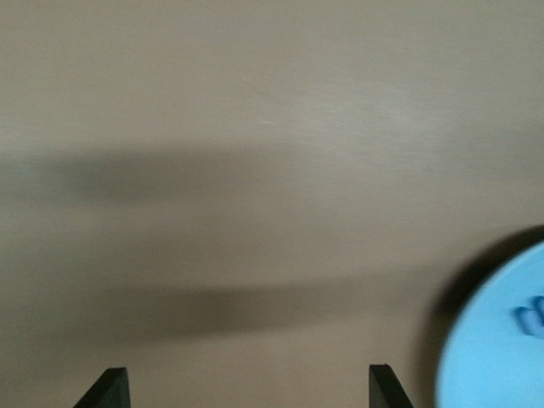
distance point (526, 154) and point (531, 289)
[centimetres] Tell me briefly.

From point (526, 154) to point (531, 289) it is 8.7 centimeters.

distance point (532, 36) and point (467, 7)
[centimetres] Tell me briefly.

From point (532, 36) to point (467, 7) it is 4.4 centimeters.

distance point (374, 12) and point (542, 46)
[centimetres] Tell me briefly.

From point (374, 12) to point (542, 46) it is 10.5 centimeters.

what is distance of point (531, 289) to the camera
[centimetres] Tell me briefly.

Point (531, 289) is at a depth of 25.6 centimeters.

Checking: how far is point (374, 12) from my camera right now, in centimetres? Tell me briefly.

Point (374, 12) has a depth from the camera of 23.9 centimeters.

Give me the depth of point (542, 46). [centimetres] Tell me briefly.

Point (542, 46) has a depth from the camera of 24.5 centimeters.

